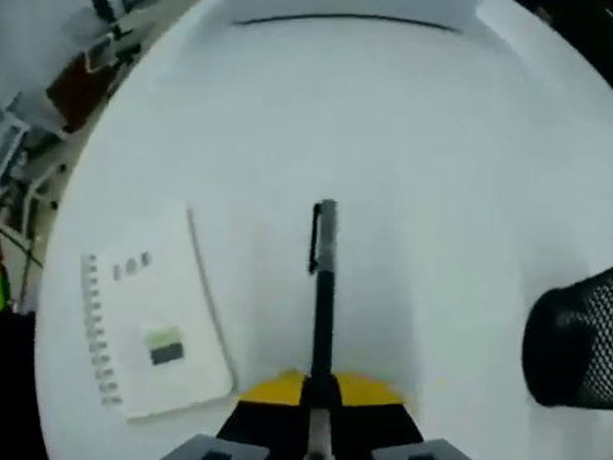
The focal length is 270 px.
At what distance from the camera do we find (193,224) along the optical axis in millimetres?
156

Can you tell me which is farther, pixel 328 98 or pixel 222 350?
pixel 328 98

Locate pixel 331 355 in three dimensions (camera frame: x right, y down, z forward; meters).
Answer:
(0.011, 0.058, 0.114)

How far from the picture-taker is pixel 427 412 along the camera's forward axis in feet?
0.335

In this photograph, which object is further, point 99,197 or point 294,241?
point 99,197

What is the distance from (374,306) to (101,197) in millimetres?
224

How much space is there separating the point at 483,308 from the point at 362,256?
76mm

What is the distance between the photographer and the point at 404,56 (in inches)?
8.97

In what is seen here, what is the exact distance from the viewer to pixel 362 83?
8.08 inches

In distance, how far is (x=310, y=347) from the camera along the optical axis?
0.400 ft

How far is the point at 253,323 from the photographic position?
0.129 meters

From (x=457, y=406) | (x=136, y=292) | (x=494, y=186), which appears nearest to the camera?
(x=457, y=406)

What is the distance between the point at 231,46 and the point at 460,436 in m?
0.409

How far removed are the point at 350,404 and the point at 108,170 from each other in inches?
9.95

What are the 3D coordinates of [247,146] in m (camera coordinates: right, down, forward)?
(-0.042, -0.059, 0.180)

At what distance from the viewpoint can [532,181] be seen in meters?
0.155

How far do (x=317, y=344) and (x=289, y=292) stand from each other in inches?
1.25

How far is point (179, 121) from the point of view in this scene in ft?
0.666

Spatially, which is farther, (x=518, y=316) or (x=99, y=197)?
(x=99, y=197)

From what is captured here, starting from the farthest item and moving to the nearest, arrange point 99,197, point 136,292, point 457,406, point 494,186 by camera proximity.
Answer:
point 99,197, point 494,186, point 136,292, point 457,406

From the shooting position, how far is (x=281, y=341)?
0.125m

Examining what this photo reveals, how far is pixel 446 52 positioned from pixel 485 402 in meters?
0.344

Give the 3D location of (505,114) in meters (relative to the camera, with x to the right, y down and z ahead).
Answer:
(0.187, -0.117, 0.188)
